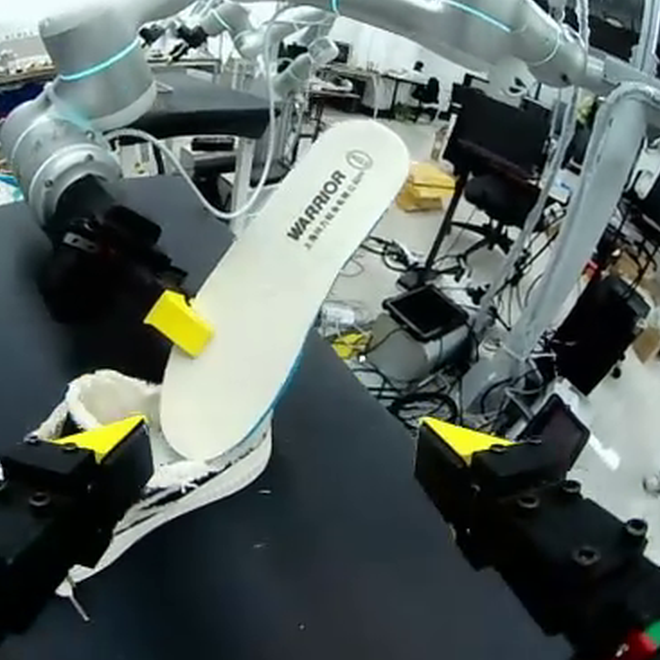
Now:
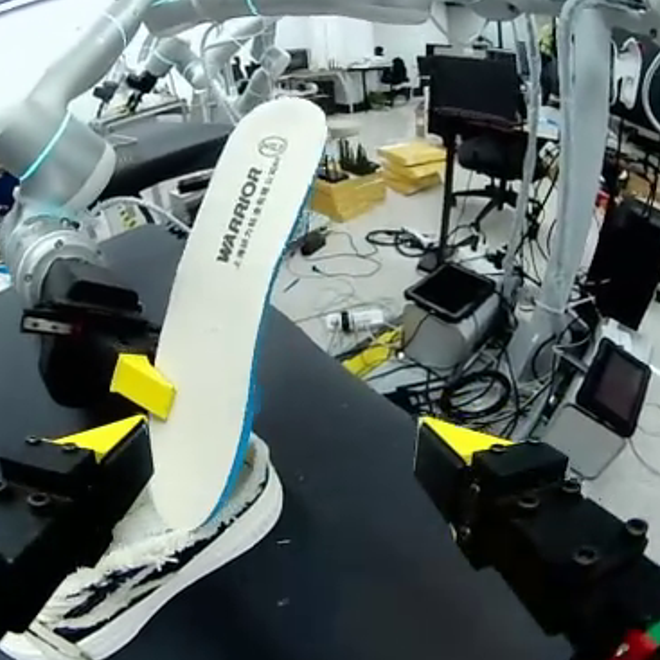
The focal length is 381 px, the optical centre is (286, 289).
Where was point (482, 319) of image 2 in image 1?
[448, 345]
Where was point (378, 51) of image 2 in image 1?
[418, 66]
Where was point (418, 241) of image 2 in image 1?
[404, 257]
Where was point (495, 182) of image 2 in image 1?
[493, 223]
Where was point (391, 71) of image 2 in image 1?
[424, 88]
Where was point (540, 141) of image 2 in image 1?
[549, 200]
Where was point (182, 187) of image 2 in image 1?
[194, 145]
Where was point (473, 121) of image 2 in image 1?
[492, 163]
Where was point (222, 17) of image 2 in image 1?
[299, 1]
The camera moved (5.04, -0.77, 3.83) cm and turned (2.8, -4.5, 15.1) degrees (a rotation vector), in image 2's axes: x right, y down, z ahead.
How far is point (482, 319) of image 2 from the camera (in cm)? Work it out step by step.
Match in image 1: (448, 345)
Lens distortion: too large to triangulate
Depth by eye ≈ 101.5 cm
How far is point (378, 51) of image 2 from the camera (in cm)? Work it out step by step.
Match in image 1: (418, 66)
Lens distortion: too large to triangulate
Depth by eye ≈ 561.7 cm
